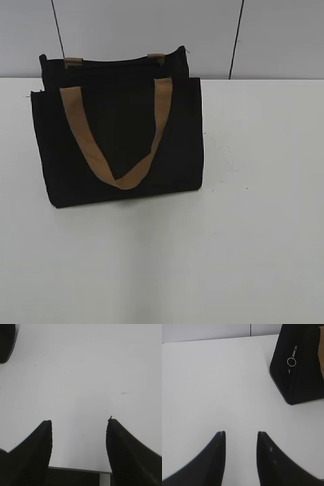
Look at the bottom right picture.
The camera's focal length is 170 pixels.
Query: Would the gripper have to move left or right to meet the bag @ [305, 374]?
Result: Right.
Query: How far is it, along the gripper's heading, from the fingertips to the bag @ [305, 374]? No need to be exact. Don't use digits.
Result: Ten inches.
